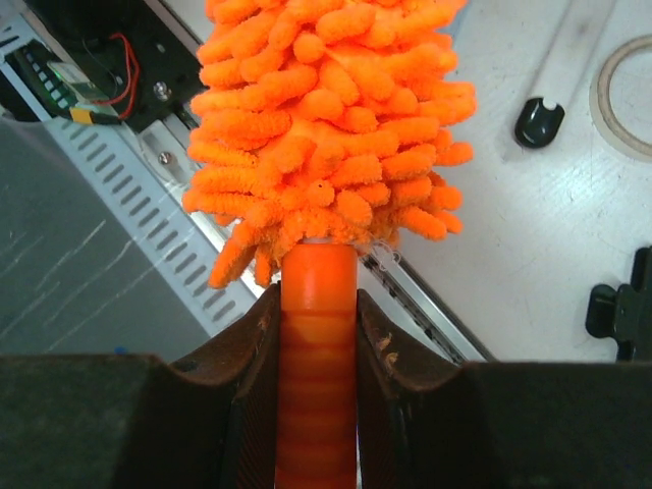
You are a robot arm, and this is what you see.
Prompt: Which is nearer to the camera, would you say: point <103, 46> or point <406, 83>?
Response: point <406, 83>

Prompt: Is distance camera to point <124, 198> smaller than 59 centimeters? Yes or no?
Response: yes

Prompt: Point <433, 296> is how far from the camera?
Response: 27.2 centimeters

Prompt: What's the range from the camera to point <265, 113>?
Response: 11.6 centimeters

